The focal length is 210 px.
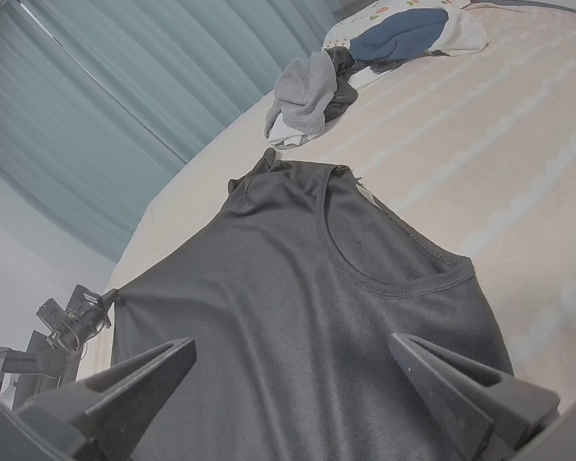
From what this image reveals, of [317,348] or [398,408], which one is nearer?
[398,408]

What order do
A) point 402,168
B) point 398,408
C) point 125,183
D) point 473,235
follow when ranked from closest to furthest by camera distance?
point 398,408 < point 473,235 < point 402,168 < point 125,183

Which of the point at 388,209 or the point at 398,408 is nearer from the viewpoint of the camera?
the point at 398,408

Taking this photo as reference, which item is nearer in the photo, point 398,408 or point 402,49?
point 398,408

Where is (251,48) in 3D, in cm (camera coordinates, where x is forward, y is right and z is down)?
(113.0, -23.6, -118.5)

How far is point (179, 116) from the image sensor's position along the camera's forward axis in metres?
1.32

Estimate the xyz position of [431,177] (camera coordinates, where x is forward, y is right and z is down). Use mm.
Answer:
(186, 143, -53)

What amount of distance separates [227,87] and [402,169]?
149.1 cm

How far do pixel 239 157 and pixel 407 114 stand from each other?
17.85 inches

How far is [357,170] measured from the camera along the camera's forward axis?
0.848 feet

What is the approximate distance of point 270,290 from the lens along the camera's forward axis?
0.22 meters

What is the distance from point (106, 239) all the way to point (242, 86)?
206.7cm

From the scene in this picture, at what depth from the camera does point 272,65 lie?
1223 millimetres

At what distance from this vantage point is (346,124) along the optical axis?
34.3 cm

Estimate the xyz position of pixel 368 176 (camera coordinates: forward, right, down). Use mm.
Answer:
(240, 95, -64)

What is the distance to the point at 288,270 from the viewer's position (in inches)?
8.79

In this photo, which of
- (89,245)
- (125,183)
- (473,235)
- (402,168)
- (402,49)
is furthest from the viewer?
(89,245)

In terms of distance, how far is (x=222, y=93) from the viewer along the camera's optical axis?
1285mm

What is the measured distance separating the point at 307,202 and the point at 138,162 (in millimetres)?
1792

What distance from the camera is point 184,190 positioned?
2.669ft

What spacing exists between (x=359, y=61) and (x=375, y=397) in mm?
574

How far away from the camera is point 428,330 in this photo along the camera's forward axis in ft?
0.38

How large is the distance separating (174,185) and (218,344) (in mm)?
1112
